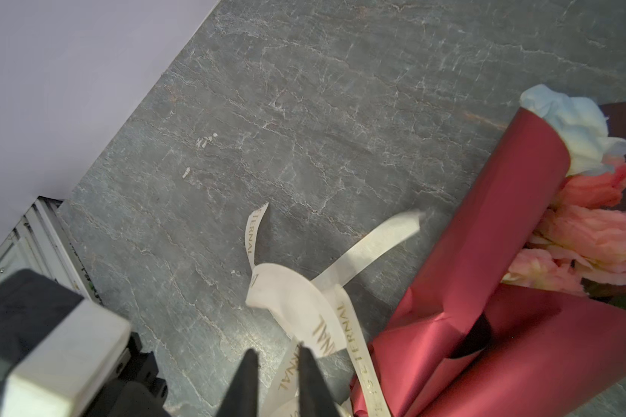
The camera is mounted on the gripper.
How far should you strafe to line up with the red paper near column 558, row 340?
For the red paper: 0.177 metres to the right.
